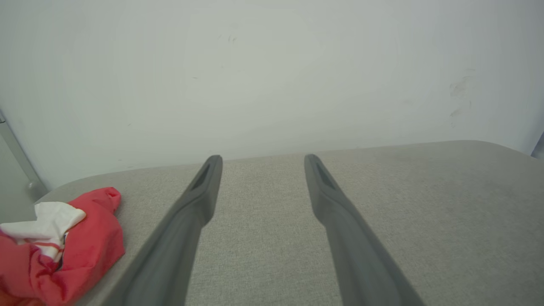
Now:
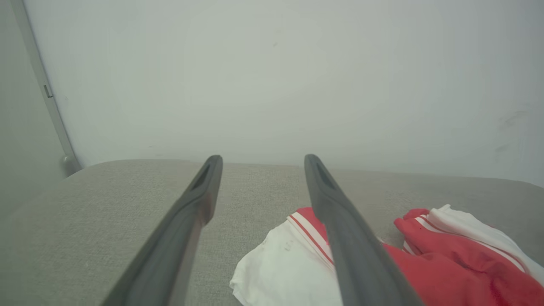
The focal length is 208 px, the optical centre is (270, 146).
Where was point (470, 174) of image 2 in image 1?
[430, 140]
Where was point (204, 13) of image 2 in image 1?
[156, 15]
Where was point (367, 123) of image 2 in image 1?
[332, 106]
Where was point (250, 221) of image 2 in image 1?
[228, 212]
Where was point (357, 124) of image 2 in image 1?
[323, 108]
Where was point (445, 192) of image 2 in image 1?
[405, 159]
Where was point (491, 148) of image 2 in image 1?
[445, 115]
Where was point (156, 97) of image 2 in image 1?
[118, 106]
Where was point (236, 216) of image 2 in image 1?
[214, 210]
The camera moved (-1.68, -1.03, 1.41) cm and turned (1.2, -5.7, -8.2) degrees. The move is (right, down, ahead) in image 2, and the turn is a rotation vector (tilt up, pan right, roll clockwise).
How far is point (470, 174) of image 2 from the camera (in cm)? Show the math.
Same point in image 1: (430, 140)
Lens distortion: too large to triangulate
Estimated depth ≈ 67.1 cm
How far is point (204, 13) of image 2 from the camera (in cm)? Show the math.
Same point in image 1: (156, 15)
Lens distortion: small
Corrected for the turn = (156, 15) rotated by (-1.2, 5.7, 8.2) degrees = (201, 14)
Shift in x = 201 − 204 = -3 px, too small to triangulate
Estimated depth ≈ 50.9 cm
